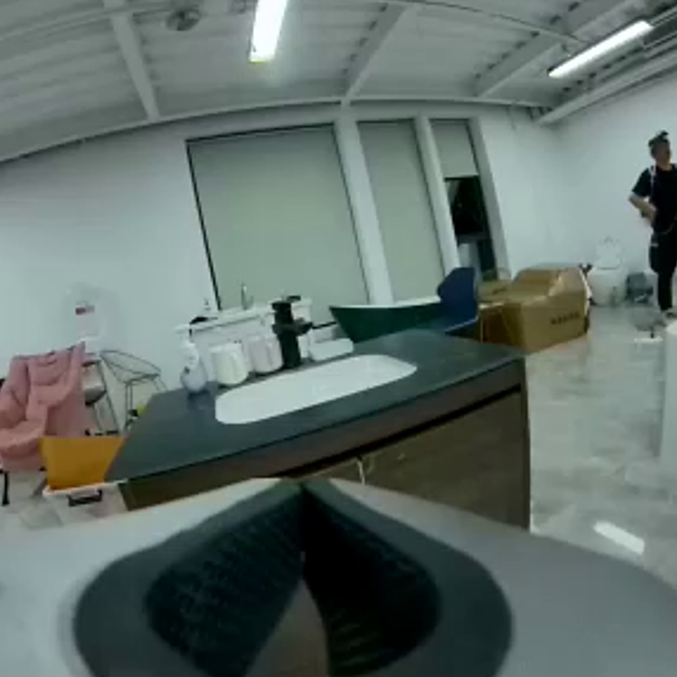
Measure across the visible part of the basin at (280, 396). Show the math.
Actual span ≈ 43.3 cm
Opposite edges: (217, 412), (402, 361)
Span in pixels = sqrt((402 - 217)^2 + (412 - 361)^2) = 192 px
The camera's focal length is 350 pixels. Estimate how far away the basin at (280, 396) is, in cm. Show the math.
Distance from the camera = focal length * actual span / span in pixels = 350 * 43.3 / 192 = 78.9 cm
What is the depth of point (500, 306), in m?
2.774
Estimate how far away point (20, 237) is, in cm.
283.3
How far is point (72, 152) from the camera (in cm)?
296.8
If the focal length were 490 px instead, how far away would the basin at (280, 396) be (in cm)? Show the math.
Distance from the camera = focal length * actual span / span in pixels = 490 * 43.3 / 192 = 110.5 cm
